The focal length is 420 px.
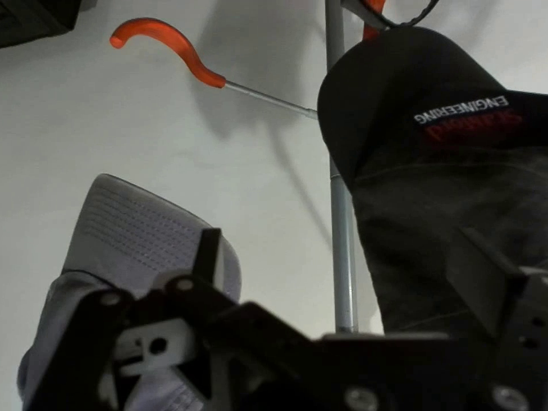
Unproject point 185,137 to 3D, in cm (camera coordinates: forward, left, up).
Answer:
(88.7, 18.8, 14.6)

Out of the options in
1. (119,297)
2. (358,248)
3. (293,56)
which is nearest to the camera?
(119,297)

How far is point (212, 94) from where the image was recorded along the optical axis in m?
0.899

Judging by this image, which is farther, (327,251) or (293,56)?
(293,56)

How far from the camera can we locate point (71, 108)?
1055 mm

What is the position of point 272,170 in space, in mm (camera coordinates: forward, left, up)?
(786, 4, 66)

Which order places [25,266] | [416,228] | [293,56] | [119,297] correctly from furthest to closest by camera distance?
[25,266], [293,56], [416,228], [119,297]

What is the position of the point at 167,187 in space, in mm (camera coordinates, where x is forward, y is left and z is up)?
(859, 220, 37)

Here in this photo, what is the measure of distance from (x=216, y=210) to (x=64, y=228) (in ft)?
1.297

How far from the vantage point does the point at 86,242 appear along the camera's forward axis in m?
0.288

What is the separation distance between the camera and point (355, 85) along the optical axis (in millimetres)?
282

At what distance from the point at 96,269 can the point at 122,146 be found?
0.724 meters

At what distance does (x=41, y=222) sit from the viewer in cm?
97.0

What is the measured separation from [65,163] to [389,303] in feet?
3.144

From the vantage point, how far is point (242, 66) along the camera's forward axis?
896 mm

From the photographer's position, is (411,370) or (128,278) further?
(128,278)

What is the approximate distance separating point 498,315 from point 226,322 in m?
0.086

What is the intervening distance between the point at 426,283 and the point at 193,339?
0.503 feet

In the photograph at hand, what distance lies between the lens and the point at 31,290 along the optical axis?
917 millimetres

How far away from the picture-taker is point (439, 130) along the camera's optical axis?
246mm

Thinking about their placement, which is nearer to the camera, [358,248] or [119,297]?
[119,297]

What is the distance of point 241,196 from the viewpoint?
791mm

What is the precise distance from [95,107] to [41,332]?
2.839 ft
